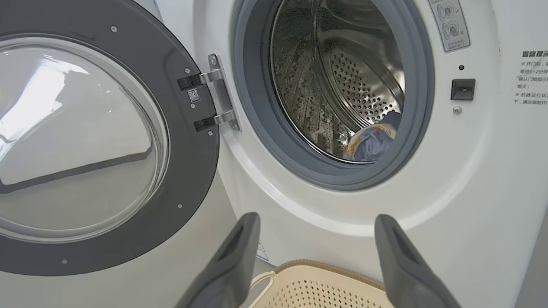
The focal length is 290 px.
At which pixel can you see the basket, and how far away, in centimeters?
[332, 305], 52.0 centimeters

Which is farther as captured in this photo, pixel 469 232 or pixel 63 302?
pixel 63 302

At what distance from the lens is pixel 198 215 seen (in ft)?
3.356

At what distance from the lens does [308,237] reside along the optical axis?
537mm

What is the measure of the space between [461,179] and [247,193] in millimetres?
414

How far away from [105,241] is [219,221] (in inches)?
18.56

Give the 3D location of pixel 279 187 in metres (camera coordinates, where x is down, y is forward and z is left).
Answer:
(0.065, 0.555, -0.012)

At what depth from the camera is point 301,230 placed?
541 millimetres

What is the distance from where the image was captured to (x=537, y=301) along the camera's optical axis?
457 mm

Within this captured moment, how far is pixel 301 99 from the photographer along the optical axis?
2.233ft

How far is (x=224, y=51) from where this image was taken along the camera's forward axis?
490mm

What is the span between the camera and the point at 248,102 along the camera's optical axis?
506 millimetres

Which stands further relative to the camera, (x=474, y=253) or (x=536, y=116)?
(x=474, y=253)

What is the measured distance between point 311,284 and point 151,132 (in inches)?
15.30

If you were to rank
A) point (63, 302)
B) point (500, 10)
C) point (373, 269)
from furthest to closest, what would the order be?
point (63, 302), point (373, 269), point (500, 10)

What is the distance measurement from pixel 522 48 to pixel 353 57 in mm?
461

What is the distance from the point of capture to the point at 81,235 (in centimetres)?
50.1

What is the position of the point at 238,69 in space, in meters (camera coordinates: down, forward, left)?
(-0.135, 0.486, 0.055)
